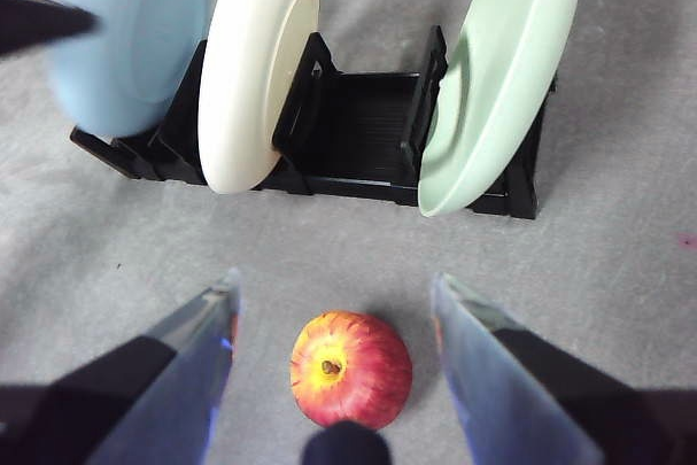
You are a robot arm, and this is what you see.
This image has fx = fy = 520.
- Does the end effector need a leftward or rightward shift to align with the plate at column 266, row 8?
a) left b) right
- a
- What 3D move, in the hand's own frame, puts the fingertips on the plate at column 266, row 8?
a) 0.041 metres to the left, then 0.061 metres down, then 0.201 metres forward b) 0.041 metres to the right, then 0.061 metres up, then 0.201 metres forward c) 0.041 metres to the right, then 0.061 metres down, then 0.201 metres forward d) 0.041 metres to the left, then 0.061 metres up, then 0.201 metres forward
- d
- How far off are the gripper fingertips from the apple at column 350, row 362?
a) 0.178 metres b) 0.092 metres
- a
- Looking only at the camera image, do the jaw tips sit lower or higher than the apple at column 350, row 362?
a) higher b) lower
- a
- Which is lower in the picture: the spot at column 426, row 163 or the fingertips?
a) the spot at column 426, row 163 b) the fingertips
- b
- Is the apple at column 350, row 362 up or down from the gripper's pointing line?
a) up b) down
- b
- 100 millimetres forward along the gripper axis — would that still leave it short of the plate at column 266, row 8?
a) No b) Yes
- b
